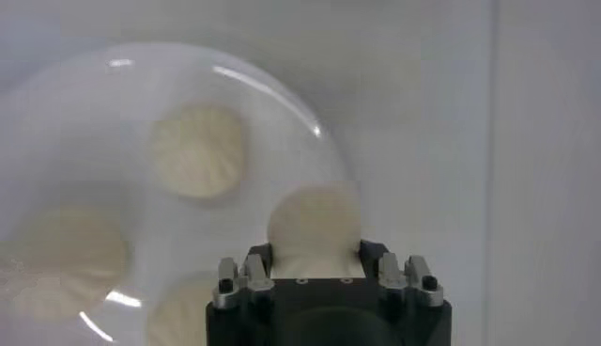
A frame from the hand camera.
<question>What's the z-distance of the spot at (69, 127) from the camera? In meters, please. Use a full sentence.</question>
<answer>Relative to the camera, the spot at (69, 127) sits at a depth of 0.238 m.</answer>
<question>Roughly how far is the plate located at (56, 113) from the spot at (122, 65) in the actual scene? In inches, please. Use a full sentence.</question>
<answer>The plate located at (56, 113) and the spot at (122, 65) are 2.4 in apart.</answer>
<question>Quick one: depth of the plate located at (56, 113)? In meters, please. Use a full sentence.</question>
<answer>The estimated depth of the plate located at (56, 113) from the camera is 0.231 m.</answer>
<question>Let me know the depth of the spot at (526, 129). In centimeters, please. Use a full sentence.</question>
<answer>Along the camera's viewing axis, the spot at (526, 129) is 39.3 cm out.</answer>
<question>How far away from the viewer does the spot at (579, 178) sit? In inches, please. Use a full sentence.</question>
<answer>From where the picture was taken, the spot at (579, 178) is about 16.4 in away.</answer>
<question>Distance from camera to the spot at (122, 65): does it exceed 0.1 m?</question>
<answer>yes</answer>
